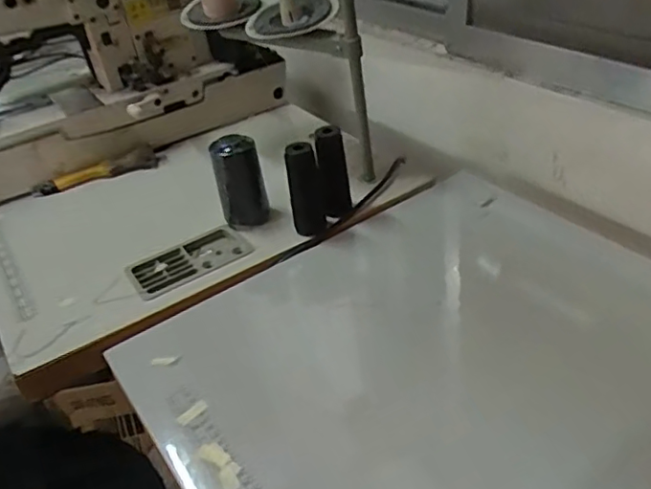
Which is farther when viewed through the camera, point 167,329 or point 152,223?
point 152,223

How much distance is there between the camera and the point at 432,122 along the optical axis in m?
0.955

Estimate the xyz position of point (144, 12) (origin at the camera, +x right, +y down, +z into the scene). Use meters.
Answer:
(-0.303, -0.387, 1.006)

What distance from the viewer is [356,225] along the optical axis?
794 millimetres

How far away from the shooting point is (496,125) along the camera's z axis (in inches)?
37.11

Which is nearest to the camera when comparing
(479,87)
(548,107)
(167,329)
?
(167,329)

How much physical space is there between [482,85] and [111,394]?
81.7 cm

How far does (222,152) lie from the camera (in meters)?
0.747

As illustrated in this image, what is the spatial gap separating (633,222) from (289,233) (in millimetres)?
474

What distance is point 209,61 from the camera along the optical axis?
113.2cm

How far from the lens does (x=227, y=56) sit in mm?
1107

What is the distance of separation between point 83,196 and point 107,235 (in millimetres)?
93

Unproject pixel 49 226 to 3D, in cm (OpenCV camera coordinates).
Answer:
(-43.8, -2.9, 95.0)

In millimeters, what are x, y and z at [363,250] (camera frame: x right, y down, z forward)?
(52, 8, 807)

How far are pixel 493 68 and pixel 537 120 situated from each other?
0.389 ft

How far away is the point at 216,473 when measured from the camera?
49.8 centimetres

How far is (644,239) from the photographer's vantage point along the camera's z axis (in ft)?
2.628

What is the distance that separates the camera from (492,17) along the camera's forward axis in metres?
0.988

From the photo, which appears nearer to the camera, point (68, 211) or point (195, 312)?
point (195, 312)

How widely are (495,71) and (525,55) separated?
0.051 meters

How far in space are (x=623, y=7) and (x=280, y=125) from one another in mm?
605

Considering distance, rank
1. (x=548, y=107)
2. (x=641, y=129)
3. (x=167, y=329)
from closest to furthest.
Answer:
(x=167, y=329), (x=641, y=129), (x=548, y=107)

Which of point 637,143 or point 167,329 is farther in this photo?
point 637,143
